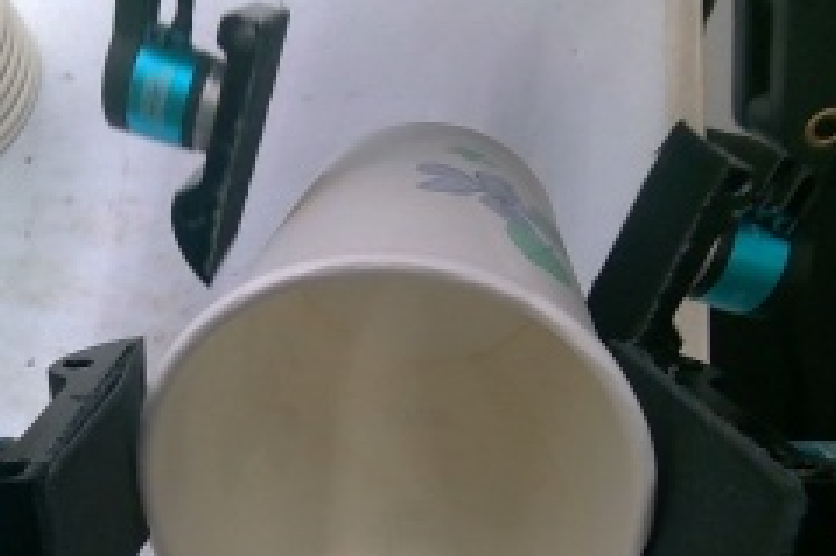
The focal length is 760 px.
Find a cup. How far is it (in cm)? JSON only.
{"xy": [397, 452], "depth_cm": 13.6}
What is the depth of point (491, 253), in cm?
7.9
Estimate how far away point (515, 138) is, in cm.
23.4
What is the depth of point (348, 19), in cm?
25.1
